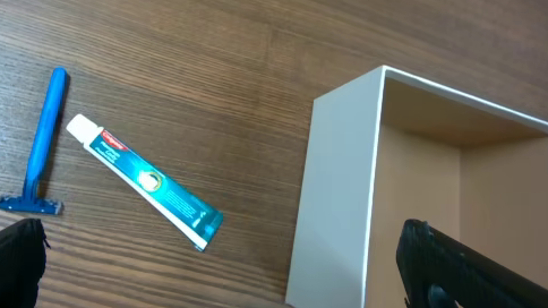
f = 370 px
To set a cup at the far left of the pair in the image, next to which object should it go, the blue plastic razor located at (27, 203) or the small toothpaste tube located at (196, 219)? the blue plastic razor
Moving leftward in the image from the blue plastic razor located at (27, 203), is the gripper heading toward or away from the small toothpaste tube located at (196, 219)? away from
